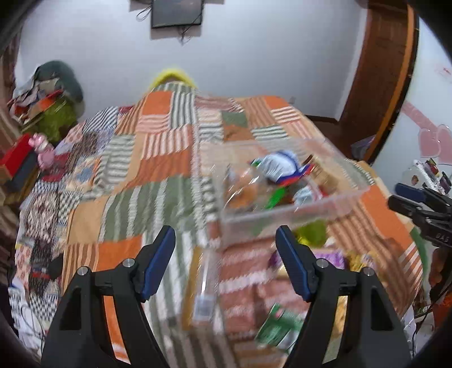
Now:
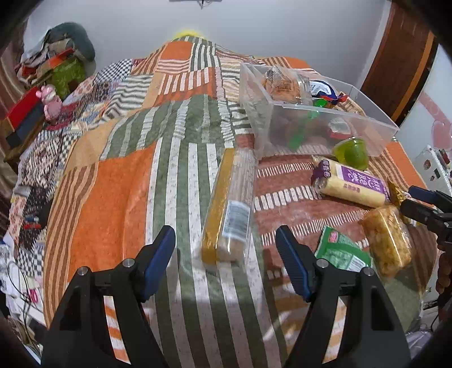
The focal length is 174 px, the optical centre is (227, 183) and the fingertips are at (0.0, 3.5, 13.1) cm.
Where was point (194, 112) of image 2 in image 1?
[170, 201]
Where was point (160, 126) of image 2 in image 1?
[143, 214]
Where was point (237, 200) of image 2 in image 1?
[203, 294]
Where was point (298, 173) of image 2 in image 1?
[257, 259]
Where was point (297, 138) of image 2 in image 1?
[257, 228]
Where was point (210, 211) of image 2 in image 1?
[185, 299]
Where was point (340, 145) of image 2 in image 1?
[299, 227]
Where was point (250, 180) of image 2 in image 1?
[212, 277]
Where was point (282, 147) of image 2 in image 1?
[245, 235]
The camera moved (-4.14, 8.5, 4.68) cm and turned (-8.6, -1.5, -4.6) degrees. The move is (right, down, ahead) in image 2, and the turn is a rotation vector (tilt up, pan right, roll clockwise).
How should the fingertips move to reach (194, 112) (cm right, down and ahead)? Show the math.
Match in image 1: (170, 201)
Lens distortion: too large to triangulate
Depth ≈ 24.4 cm
Right of the camera ≈ -4.9 cm
Down from the camera ≈ -10.6 cm
Offset = (right, down, depth) - fingertips = (-4.9, -10.6, 24.4) - (0.0, 3.5, 13.1) = (-4.9, -14.1, 11.3) cm
Would closing now pinch that exact spot? no
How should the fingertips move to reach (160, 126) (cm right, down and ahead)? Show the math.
Match in image 1: (143, 214)
Lens distortion: too large to triangulate
Depth ≈ 23.3 cm
Right of the camera ≈ -9.8 cm
Down from the camera ≈ -8.4 cm
Offset = (right, down, depth) - fingertips = (-9.8, -8.4, 23.3) - (0.0, 3.5, 13.1) = (-9.8, -11.9, 10.2) cm
Would closing now pinch that exact spot? no
